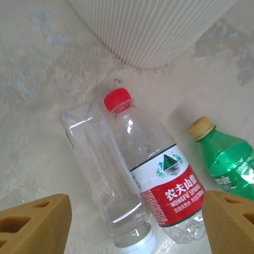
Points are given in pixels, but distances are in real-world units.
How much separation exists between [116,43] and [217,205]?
225 mm

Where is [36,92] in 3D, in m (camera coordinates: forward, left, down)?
(0.254, 0.111, -0.042)

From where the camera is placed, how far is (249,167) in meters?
0.226

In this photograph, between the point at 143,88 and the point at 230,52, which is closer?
the point at 143,88

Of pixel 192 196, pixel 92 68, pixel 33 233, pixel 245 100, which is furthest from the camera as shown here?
pixel 245 100

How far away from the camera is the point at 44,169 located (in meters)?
0.239

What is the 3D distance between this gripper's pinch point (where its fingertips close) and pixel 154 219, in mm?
180

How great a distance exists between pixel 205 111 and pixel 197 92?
3.0 cm

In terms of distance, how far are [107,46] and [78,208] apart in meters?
0.209

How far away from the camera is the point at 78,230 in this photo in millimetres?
233

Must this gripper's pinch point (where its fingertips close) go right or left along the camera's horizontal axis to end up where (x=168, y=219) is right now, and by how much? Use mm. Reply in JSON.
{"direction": "right", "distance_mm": 36}

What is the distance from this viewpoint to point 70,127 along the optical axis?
9.87 inches

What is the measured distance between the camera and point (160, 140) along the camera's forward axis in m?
0.217

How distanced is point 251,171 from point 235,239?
194mm

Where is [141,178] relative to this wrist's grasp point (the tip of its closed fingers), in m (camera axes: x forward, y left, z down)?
(0.112, -0.010, 0.018)

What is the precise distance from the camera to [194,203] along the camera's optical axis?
7.75 inches

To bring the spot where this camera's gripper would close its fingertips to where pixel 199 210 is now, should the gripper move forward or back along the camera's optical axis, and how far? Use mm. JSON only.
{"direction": "forward", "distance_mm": 103}

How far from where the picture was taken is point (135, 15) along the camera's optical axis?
18.7 centimetres

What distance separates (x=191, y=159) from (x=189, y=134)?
0.131 ft

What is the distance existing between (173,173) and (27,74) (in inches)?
8.20

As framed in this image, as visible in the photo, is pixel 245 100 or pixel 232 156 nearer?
pixel 232 156

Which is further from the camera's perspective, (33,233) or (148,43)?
(148,43)

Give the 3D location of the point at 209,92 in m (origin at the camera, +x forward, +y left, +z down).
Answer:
(0.305, -0.125, -0.051)

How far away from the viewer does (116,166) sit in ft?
0.839

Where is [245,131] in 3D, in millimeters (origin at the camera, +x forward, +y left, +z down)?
(305, -180, 7)

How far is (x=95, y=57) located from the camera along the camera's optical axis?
0.914ft

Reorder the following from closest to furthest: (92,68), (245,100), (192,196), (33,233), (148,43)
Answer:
(33,233)
(192,196)
(148,43)
(92,68)
(245,100)
